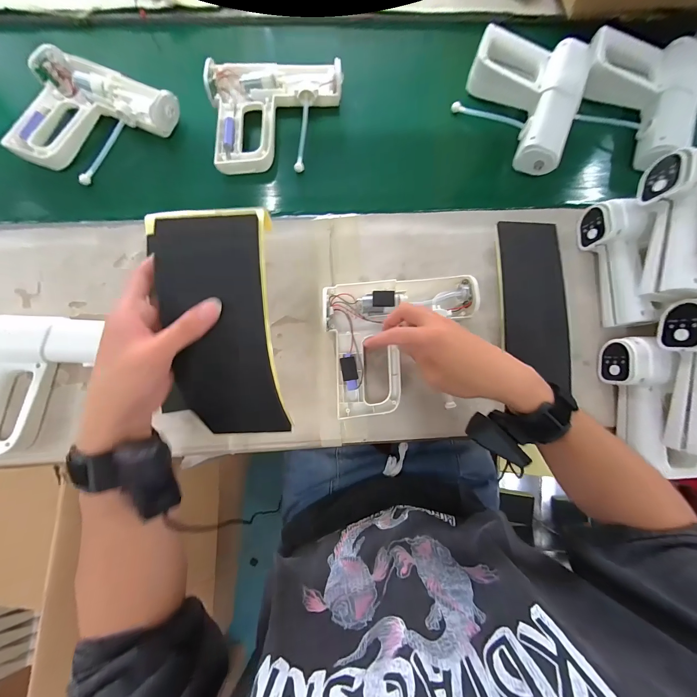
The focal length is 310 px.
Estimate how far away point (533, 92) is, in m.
0.471
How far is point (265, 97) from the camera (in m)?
0.470
